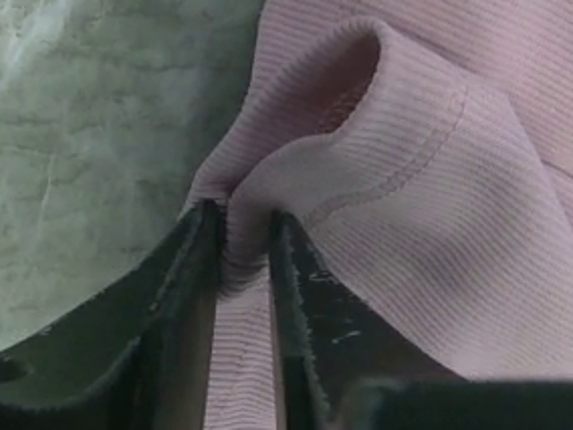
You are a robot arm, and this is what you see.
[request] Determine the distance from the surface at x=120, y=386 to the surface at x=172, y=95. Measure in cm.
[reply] About 8.0 cm apart.
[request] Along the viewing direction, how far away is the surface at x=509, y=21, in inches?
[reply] It's 5.7 in away.
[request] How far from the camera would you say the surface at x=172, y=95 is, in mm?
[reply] Approximately 142 mm.
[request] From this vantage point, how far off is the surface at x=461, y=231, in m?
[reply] 0.148 m from the camera.
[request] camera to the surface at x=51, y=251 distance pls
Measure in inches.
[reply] Roughly 5.9 in.
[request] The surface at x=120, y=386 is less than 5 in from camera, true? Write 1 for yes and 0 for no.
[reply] 1
